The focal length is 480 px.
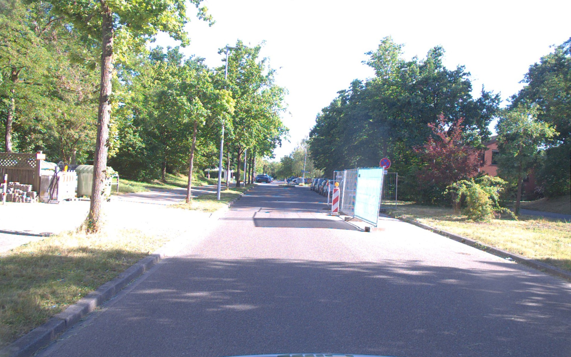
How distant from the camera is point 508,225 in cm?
1785

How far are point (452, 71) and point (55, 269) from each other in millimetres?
32437

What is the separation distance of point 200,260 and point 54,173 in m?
12.5

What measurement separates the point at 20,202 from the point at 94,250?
10495 millimetres

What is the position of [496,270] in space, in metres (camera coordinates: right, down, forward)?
(3.95, 1.73, 9.19)

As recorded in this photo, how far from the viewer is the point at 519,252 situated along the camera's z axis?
11.3 m

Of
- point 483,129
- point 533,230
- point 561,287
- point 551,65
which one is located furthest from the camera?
point 551,65

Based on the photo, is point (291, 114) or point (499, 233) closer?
point (499, 233)

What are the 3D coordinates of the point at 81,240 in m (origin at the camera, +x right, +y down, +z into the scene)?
(-4.18, 1.23, 9.65)

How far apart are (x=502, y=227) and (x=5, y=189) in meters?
18.2

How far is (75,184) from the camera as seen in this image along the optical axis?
64.2 feet

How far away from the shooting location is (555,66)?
119ft

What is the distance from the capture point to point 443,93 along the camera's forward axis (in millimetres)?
33248

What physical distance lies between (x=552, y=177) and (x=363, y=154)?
15.9m

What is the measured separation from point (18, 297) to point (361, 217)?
13.6m

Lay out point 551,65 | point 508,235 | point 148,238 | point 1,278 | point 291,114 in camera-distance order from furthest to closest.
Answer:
point 291,114 > point 551,65 > point 508,235 > point 148,238 > point 1,278

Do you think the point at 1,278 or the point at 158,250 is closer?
the point at 1,278

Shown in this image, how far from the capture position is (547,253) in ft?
36.3

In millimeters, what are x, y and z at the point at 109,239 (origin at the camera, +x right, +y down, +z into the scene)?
(-3742, 1261, 9951)

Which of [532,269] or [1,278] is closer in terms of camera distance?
[1,278]

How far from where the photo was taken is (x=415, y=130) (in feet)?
110

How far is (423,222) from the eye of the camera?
19162 millimetres

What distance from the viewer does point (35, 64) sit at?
19.4m
